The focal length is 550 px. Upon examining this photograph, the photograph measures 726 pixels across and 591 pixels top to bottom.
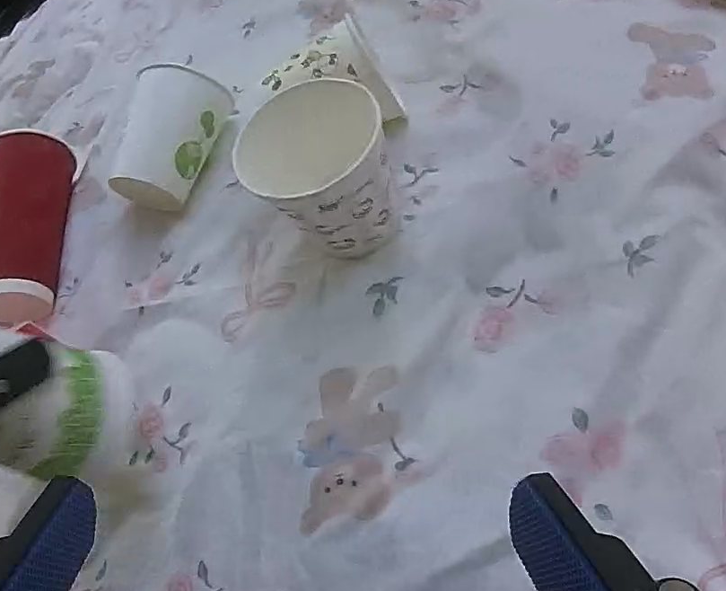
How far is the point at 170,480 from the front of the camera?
265mm

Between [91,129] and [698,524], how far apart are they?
505mm

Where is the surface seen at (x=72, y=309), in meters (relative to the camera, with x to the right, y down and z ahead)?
(-0.198, 0.008, 0.341)

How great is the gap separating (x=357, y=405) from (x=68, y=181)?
0.29 meters

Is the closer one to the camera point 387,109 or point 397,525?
point 397,525

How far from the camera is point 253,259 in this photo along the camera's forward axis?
0.31 metres

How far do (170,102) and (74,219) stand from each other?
134mm

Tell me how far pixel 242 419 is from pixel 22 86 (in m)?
0.53

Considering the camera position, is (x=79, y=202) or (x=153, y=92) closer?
(x=153, y=92)

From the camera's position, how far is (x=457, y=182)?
0.28 meters

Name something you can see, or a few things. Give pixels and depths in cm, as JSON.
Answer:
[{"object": "floral bedsheet", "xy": [593, 270], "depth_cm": 23.2}]

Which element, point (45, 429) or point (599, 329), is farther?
point (599, 329)

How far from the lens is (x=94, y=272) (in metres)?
0.35

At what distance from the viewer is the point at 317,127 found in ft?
0.81

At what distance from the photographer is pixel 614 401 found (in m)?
0.20

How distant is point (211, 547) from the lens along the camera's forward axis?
0.24 meters

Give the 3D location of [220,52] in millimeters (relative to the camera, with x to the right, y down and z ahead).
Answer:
(-115, -206, 423)

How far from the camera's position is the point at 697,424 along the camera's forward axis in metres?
0.18
